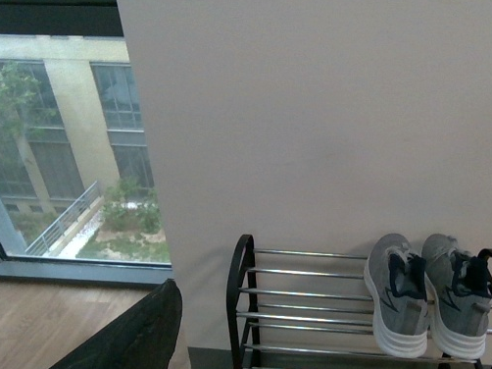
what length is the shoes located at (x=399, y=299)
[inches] 8.2 in
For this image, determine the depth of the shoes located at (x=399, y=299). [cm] 56.8 cm
